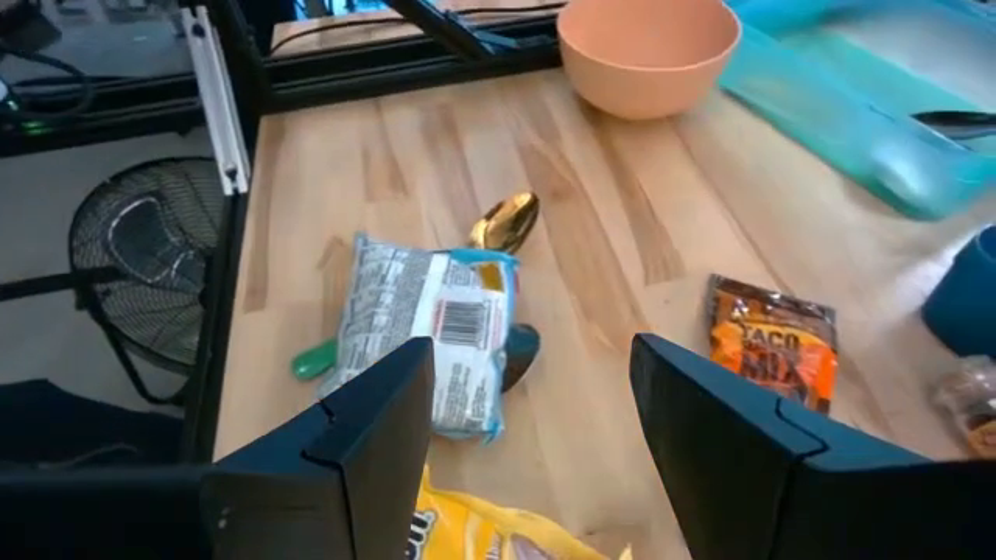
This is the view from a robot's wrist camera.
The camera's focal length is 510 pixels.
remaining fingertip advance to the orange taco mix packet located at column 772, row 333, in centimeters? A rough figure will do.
18 cm
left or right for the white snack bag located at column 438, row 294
left
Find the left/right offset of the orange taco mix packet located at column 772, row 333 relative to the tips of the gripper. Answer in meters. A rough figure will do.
0.16 m to the right
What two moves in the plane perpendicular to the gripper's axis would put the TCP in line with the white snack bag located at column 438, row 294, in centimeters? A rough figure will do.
4 cm to the left and 6 cm down
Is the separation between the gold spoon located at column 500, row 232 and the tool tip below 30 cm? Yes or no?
yes
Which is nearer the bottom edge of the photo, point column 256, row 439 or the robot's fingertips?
point column 256, row 439
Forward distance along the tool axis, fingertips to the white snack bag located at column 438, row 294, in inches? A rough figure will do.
7 in
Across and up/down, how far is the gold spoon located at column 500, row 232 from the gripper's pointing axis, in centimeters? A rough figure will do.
1 cm to the left and 4 cm down
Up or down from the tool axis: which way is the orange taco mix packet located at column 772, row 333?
down
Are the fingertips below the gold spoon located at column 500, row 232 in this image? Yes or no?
yes
